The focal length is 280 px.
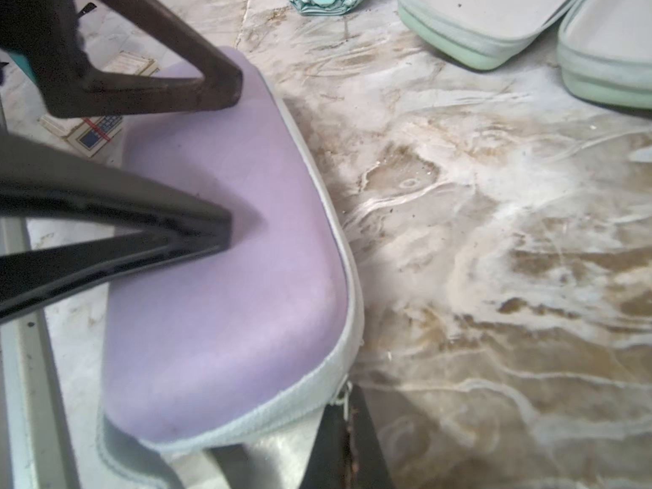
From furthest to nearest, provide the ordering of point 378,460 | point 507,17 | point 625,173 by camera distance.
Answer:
1. point 507,17
2. point 625,173
3. point 378,460

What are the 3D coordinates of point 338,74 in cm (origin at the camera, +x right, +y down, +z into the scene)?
(0.9, -10.9, 19.2)

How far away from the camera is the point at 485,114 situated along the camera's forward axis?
0.464ft

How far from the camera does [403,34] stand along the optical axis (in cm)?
19.3

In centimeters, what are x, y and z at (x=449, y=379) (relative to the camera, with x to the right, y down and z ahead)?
(4.3, 4.3, 9.6)

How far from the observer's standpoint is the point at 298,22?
0.790 feet

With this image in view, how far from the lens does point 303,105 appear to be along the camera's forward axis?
0.615 feet

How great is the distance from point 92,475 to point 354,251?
131 mm

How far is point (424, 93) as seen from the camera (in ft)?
0.528

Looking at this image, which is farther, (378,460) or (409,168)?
(409,168)

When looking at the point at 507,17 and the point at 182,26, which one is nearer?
the point at 182,26

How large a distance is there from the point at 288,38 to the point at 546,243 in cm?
23.4

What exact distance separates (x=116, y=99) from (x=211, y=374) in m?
0.117

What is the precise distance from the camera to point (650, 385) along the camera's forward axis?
0.260ft

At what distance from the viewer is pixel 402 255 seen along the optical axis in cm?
12.1

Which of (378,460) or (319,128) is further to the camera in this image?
(319,128)

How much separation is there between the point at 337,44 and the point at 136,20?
145 millimetres

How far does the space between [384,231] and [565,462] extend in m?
0.091

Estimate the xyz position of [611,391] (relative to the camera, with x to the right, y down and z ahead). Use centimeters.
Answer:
(8.7, 4.2, 8.2)

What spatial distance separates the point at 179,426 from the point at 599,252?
14.4 cm

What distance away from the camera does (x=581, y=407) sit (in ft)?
0.269

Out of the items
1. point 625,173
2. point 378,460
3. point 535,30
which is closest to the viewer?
point 378,460

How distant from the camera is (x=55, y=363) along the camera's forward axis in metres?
0.150
